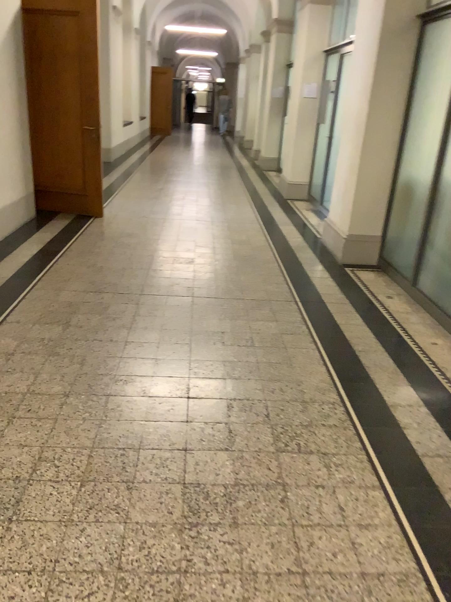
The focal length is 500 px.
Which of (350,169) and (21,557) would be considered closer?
(21,557)

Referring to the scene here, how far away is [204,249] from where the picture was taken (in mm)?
4969

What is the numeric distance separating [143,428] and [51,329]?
1197 millimetres

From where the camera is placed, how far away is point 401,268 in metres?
4.39

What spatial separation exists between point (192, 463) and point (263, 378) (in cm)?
80

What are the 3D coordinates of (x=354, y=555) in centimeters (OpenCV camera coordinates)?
(44, 88, 173)

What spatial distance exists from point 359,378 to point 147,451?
1.31 metres

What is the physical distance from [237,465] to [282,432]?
1.06ft

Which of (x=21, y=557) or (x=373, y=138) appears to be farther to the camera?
(x=373, y=138)

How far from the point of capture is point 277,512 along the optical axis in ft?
6.15

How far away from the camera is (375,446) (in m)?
2.28

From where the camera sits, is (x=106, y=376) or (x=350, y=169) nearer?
(x=106, y=376)

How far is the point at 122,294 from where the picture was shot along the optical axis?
3781 millimetres

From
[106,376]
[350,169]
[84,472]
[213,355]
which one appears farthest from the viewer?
[350,169]

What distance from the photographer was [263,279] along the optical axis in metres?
4.28

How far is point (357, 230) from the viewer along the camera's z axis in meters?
4.86

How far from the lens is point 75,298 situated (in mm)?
3637

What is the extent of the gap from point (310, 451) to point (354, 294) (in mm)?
2155

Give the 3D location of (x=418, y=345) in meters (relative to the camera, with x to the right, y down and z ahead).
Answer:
(1.26, 0.31, 3.29)

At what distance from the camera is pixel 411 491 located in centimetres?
203

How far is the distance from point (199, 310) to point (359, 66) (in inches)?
111

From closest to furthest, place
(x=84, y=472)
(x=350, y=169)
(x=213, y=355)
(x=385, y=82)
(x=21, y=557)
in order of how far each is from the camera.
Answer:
(x=21, y=557), (x=84, y=472), (x=213, y=355), (x=385, y=82), (x=350, y=169)

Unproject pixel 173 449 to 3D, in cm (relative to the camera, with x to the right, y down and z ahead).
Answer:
(-23, 65, 218)
